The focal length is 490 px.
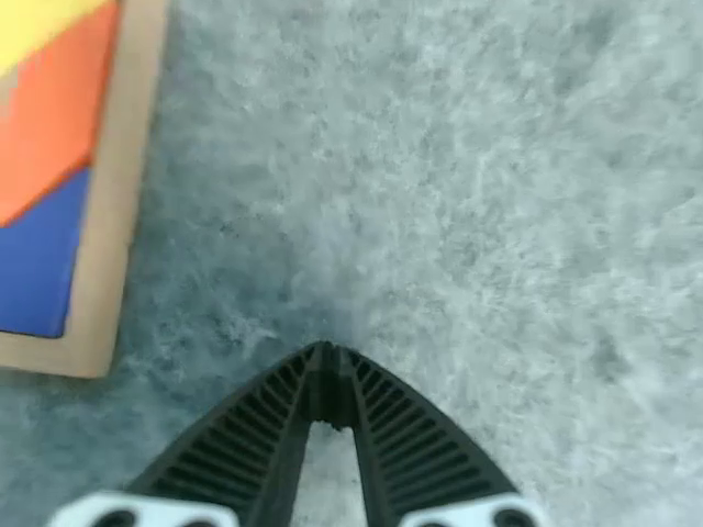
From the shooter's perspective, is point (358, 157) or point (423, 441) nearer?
point (423, 441)

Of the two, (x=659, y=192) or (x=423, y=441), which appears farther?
(x=659, y=192)

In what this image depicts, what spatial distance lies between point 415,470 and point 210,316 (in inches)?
3.07

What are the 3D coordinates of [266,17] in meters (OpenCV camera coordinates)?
(-0.030, -0.075, 0.150)

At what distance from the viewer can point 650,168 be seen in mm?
139

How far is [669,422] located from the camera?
131 millimetres

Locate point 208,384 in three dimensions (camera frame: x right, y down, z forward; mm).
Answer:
(-43, 34, 138)

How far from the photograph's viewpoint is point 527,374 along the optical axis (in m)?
0.13

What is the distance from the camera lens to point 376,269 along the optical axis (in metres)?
0.14

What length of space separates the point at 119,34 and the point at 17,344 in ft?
0.30

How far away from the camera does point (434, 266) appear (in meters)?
0.14

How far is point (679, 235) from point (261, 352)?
12.0 cm

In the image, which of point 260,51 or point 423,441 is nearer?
point 423,441

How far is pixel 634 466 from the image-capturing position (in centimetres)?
13.0

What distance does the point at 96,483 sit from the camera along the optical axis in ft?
0.45

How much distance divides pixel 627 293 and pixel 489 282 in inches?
1.46

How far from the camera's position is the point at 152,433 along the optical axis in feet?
0.45

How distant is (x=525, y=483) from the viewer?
0.13m

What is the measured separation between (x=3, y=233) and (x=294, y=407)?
102 mm

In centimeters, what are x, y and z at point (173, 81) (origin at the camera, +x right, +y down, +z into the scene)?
(-5.7, -5.5, 14.9)
